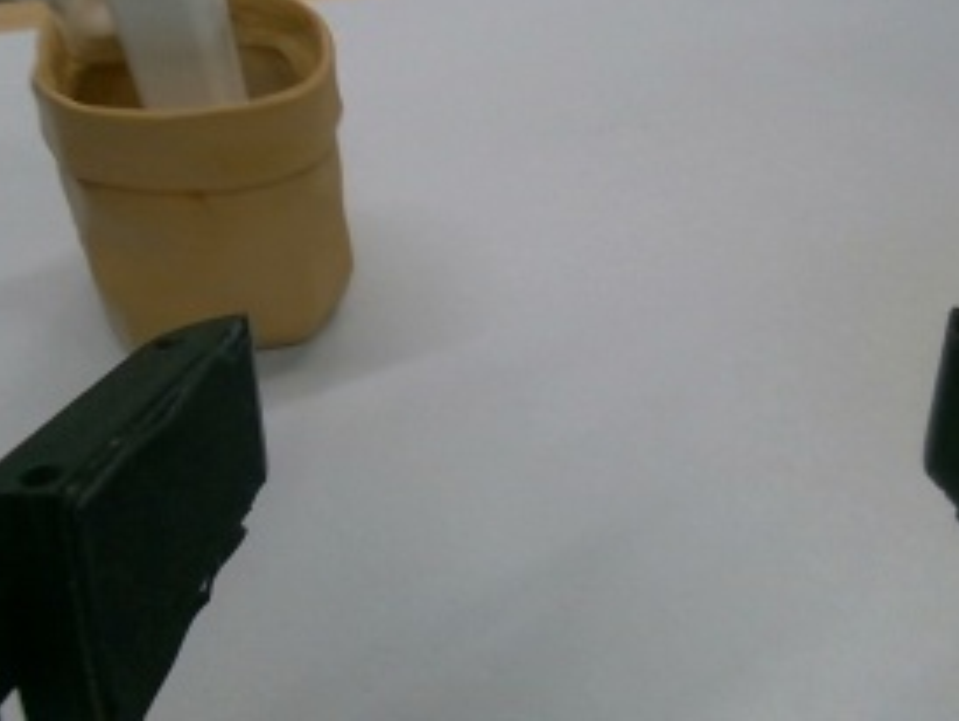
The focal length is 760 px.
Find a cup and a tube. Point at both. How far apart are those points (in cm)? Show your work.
Cup: pixel (197, 180), depth ≈ 16.6 cm
Tube: pixel (176, 22), depth ≈ 16.2 cm
Offset in the image plane ≈ 3.4 cm
Depth offset = 16.6 − 16.2 = 0.4 cm
Distance = √(offset in the image plane² + depth offset²) = √(3.4² + 0.4²) = 3.4 cm
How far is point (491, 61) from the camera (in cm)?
37.0
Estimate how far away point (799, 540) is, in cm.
18.0
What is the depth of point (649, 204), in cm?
28.7
